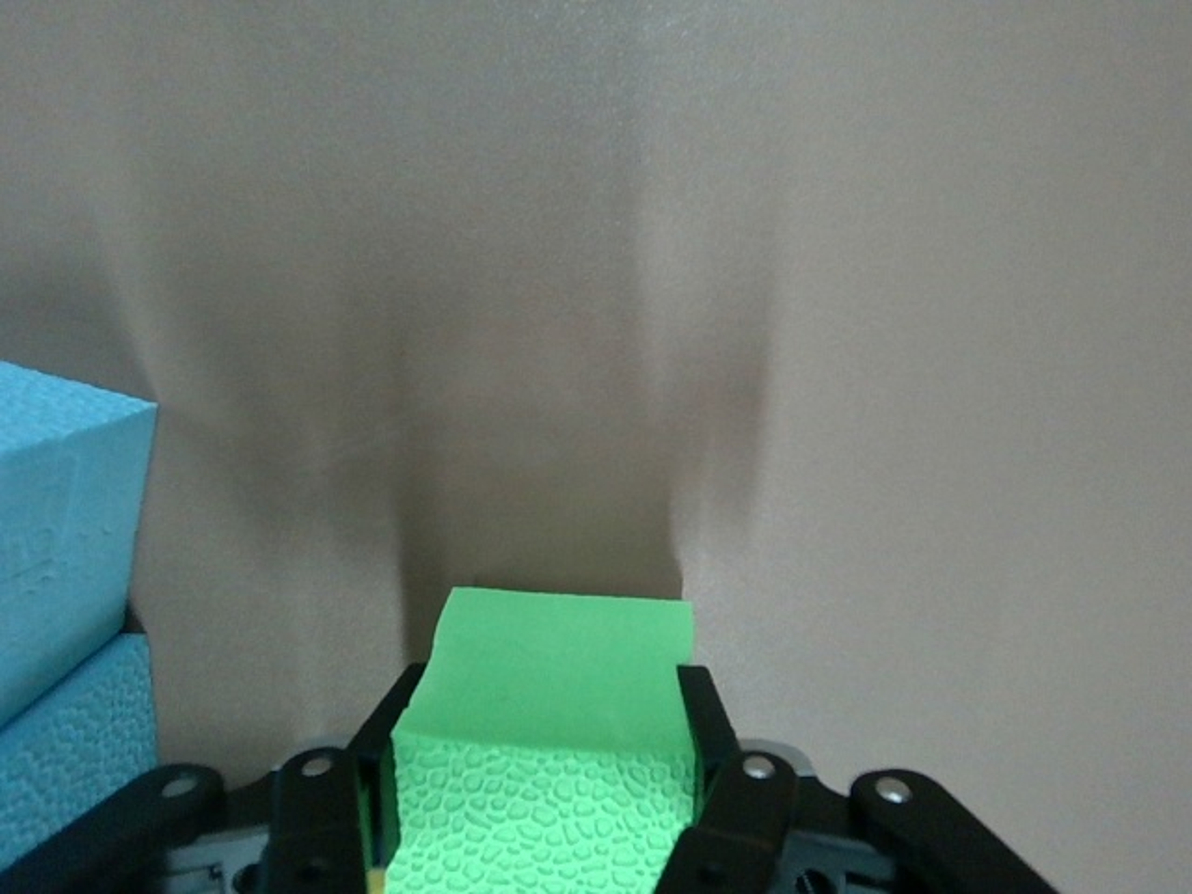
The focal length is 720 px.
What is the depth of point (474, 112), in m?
0.16
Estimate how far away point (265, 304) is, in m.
0.17
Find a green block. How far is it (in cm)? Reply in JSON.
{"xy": [544, 745], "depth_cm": 12.4}
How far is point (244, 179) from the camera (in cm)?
15.8
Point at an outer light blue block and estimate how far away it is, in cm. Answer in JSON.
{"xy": [77, 442], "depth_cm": 14.3}
